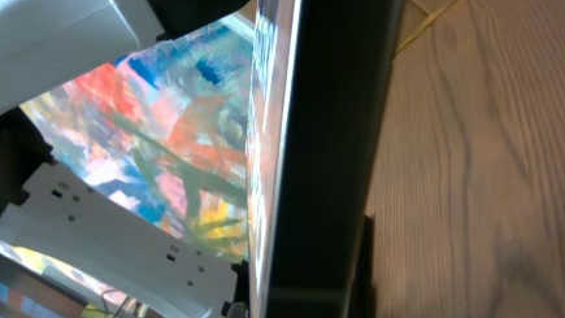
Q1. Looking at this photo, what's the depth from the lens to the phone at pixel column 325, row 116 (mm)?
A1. 43 millimeters

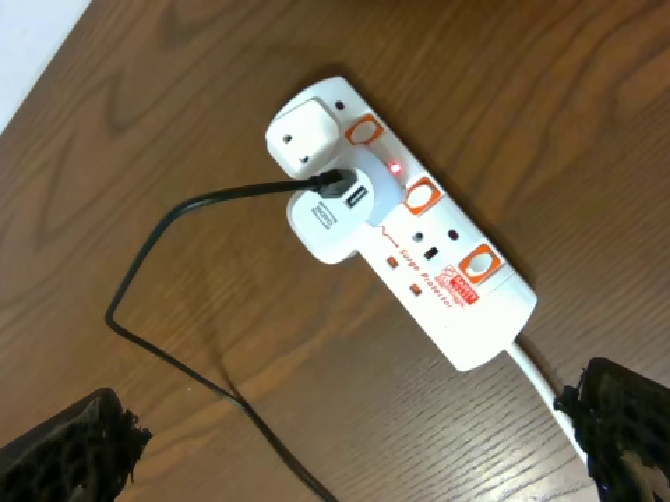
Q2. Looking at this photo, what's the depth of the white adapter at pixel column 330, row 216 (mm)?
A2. 262 millimeters

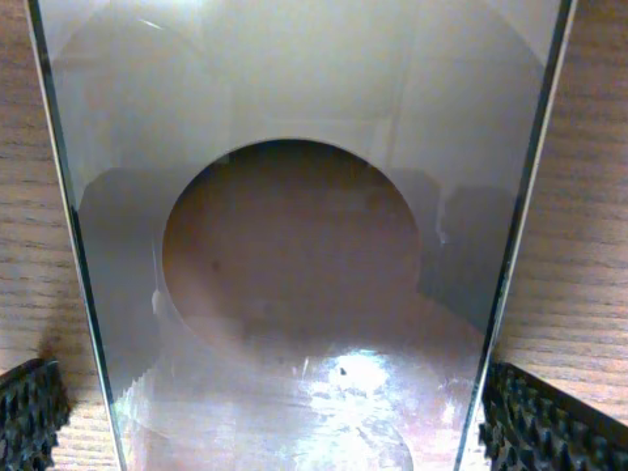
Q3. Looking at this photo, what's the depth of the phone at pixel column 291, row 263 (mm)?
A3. 80 millimeters

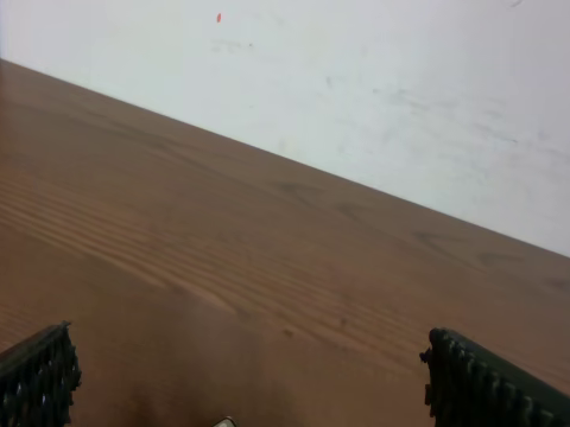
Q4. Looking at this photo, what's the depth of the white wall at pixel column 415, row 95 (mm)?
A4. 551 millimeters

